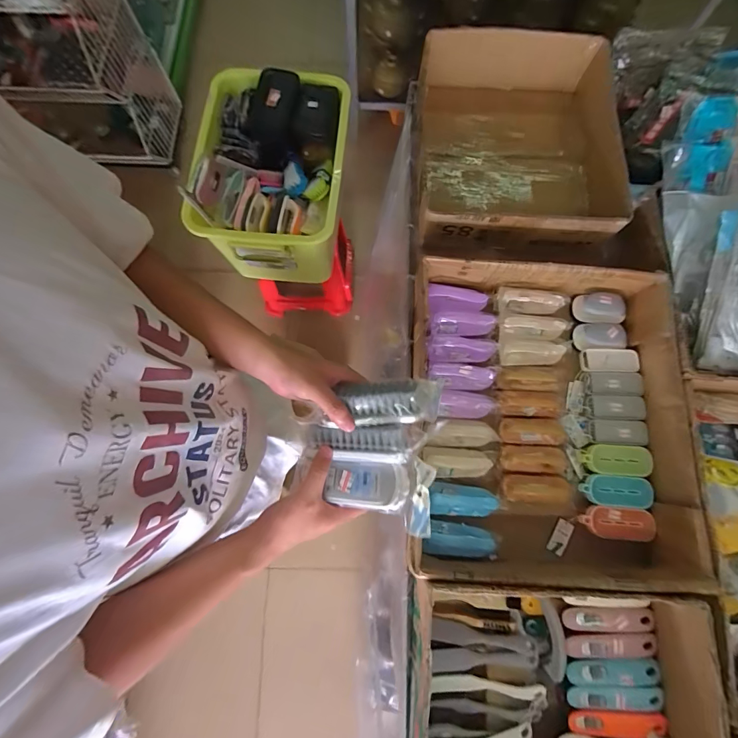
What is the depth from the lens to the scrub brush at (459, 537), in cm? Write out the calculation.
Edge pixels: (422, 540), (497, 549)
Actual size parallel to the image plane ≈ 14.0 cm
Apparent size = √((497 - 422)² + (549 - 540)²) = 76 px
Focal length ≈ 380 px
Depth = focal length × actual size / apparent size = 380 × 14.0 / 76 = 70.0 cm
